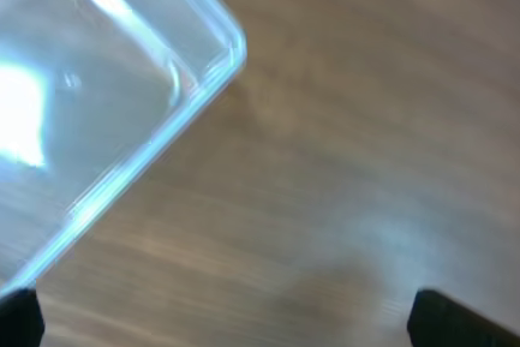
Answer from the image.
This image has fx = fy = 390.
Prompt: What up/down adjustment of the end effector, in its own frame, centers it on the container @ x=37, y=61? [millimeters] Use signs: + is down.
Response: -10

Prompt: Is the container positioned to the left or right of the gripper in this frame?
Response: left

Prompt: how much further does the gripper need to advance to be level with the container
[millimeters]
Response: 263

